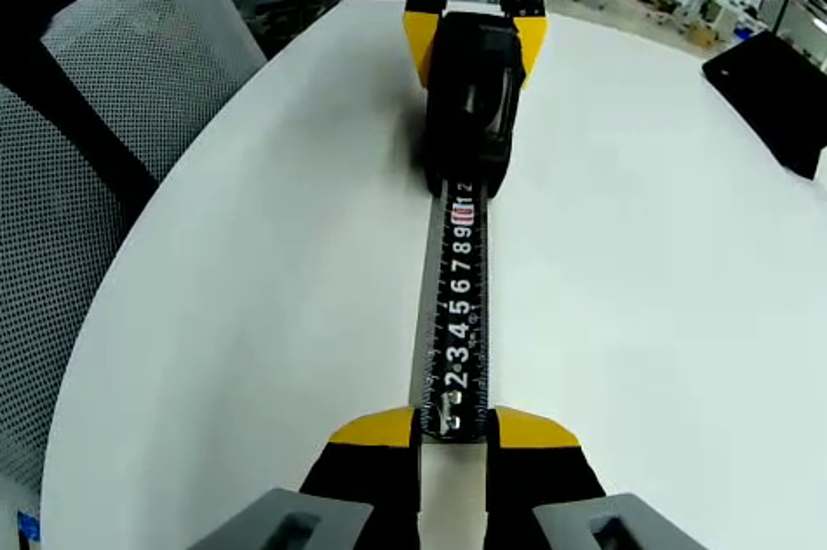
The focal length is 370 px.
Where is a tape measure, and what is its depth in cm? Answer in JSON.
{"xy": [457, 371], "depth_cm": 12.7}
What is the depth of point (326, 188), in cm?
19.8
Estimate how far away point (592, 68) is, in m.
0.351
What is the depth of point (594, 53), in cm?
38.6
